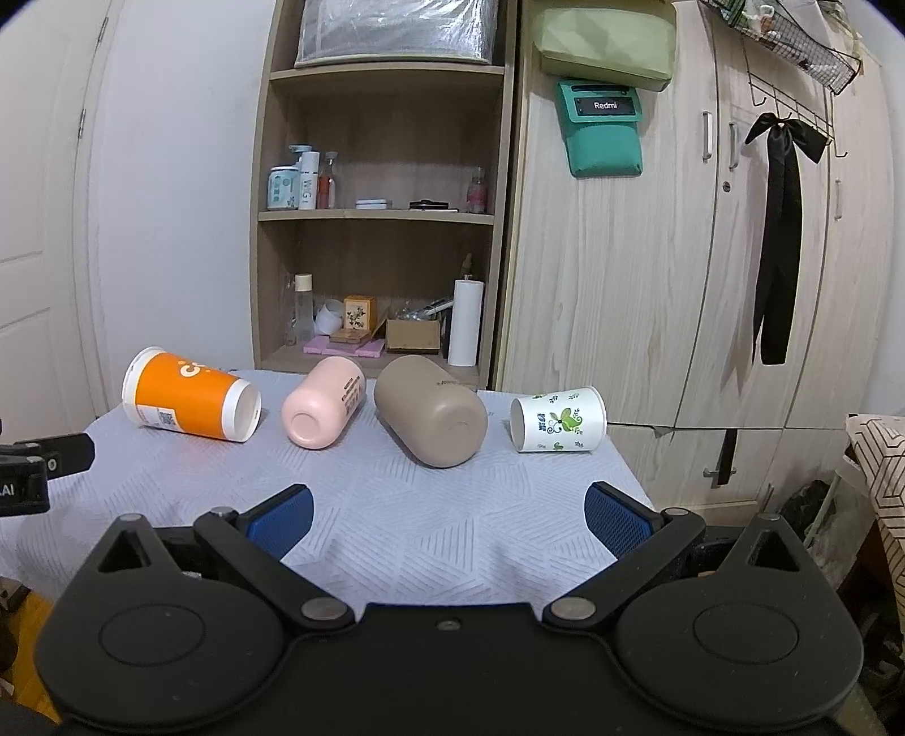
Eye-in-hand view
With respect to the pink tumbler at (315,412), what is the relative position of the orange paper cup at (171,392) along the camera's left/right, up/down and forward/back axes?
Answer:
150 mm to the left; 18 mm up; 17 mm back.
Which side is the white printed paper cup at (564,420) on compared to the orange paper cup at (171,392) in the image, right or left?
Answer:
Right.
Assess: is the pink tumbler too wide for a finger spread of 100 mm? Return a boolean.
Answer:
False
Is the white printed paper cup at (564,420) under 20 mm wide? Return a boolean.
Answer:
False
